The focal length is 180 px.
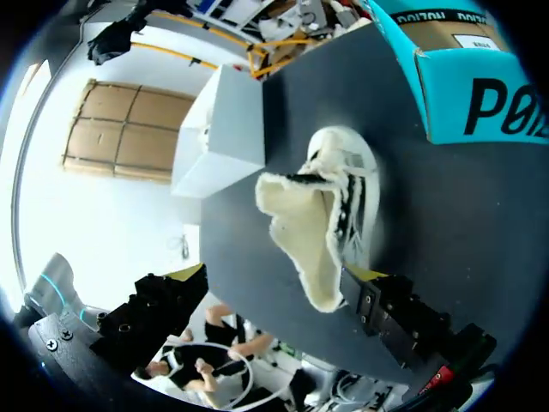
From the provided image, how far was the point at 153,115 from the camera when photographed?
110.3 cm

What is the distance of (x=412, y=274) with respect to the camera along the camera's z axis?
0.166 meters

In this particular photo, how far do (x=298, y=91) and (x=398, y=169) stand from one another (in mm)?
276

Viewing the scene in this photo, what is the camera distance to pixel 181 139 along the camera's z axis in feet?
2.030

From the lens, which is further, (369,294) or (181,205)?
(181,205)

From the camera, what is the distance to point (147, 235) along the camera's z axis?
45.95 inches

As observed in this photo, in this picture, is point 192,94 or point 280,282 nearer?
point 280,282

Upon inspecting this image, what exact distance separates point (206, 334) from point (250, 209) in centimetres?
140.3

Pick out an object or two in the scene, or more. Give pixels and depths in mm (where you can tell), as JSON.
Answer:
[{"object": "white box", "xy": [223, 129], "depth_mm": 347}, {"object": "shoebox", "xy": [468, 77]}]

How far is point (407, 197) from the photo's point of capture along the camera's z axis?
0.607 ft

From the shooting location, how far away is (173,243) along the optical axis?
4.301ft

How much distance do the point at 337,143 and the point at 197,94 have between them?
181.4 centimetres

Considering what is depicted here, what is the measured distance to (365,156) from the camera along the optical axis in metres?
0.203

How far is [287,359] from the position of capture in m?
1.157

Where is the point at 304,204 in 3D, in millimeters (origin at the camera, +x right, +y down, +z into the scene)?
(40, 3, 230)

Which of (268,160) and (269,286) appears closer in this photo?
(269,286)

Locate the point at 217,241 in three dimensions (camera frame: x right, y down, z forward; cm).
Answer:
(-18.5, 12.7, 56.5)

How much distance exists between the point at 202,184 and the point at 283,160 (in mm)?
267
